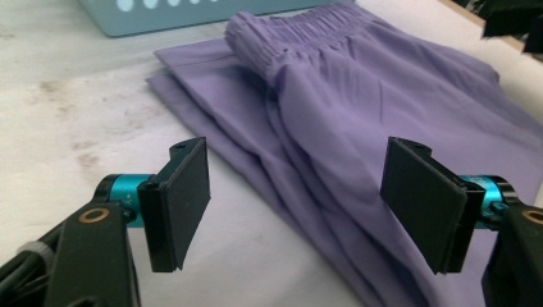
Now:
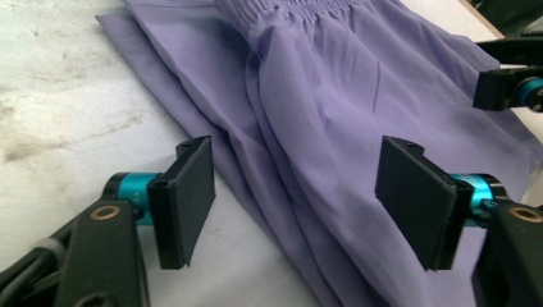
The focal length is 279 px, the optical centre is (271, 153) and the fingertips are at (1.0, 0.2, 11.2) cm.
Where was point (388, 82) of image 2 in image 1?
[391, 96]
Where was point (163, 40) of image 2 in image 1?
[198, 89]
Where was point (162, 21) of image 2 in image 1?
[195, 74]
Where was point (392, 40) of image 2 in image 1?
[390, 59]
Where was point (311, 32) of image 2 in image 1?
[317, 64]
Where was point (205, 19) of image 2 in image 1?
[228, 67]
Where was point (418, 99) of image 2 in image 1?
[421, 106]
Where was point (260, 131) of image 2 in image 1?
[285, 151]
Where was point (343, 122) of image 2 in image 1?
[356, 134]
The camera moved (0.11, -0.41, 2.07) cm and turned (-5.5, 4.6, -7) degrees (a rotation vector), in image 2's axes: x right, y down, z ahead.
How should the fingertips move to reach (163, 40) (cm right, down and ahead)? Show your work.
In image 1: (198, 89)
Lens distortion: small
Corrected for the turn = (198, 89) rotated by (5.5, -4.6, 7) degrees = (182, 48)
Parallax in x = 182 - 163 = 19 px
Pixels from centre = 182 - 271 = -89 px
Depth = (focal length · move right - pixels from centre · move ahead) / parallax = (279 · 0.11 - (-89) · 2.07) / 19 = (30.69 - (-184.23)) / 19 = 214.92 / 19 = 11.3 cm
Right of the camera = (x - centre x) · depth / focal length = (163 - 271) · 11.3 / 279 = -4.4 cm
Down from the camera = (y - centre y) · depth / focal length = (40 - 153) · 11.3 / 279 = -4.6 cm
From the fingertips = (right, down, depth) - fingertips = (-4.4, -4.6, 11.3) - (1.0, 0.2, 11.2) = (-5.4, -4.8, 0.1) cm
Between the fingers? no
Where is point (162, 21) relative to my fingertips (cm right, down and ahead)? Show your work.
In image 1: (195, 74)
Lens distortion: small
Corrected for the turn = (195, 74) rotated by (5.5, -4.6, 7) degrees = (180, 31)
Parallax in x = 180 - 162 = 18 px
Pixels from centre = 180 - 271 = -91 px
Depth = (focal length · move right - pixels from centre · move ahead) / parallax = (279 · 0.11 - (-91) · 2.07) / 18 = (30.69 - (-188.37)) / 18 = 219.06 / 18 = 12.2 cm
Right of the camera = (x - centre x) · depth / focal length = (162 - 271) · 12.2 / 279 = -4.8 cm
Down from the camera = (y - centre y) · depth / focal length = (21 - 153) · 12.2 / 279 = -5.8 cm
From the fingertips = (right, down, depth) - fingertips = (-4.8, -5.8, 12.2) - (1.0, 0.2, 11.2) = (-5.8, -6.0, 1.0) cm
Between the fingers? no
